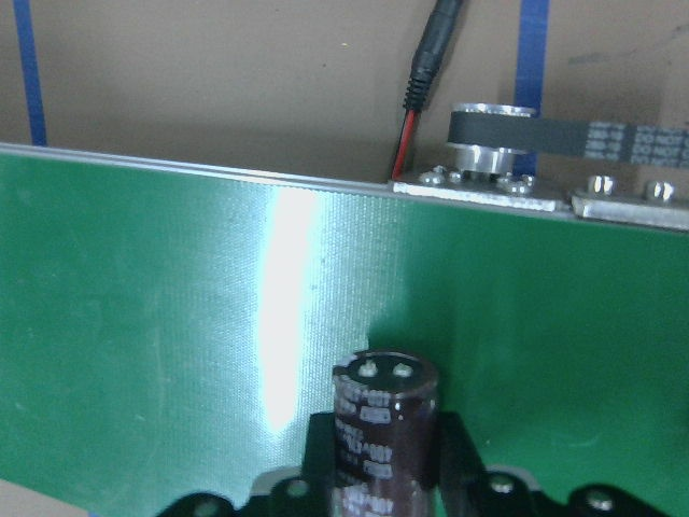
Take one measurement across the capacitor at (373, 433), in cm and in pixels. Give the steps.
Physical size ≈ 2.7 cm
Opposite edges: (335, 433), (433, 433)
Apparent size = 433 - 335 = 98 px
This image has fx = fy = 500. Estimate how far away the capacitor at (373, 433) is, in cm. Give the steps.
Depth = focal length · physical size / apparent size = 500 · 2.7 / 98 = 13.8 cm
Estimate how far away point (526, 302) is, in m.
0.141
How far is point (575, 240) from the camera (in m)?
0.132
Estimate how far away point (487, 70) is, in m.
0.193
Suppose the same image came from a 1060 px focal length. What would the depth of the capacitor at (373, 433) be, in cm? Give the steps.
Depth = focal length · physical size / apparent size = 1060 · 2.7 / 98 = 29.2 cm
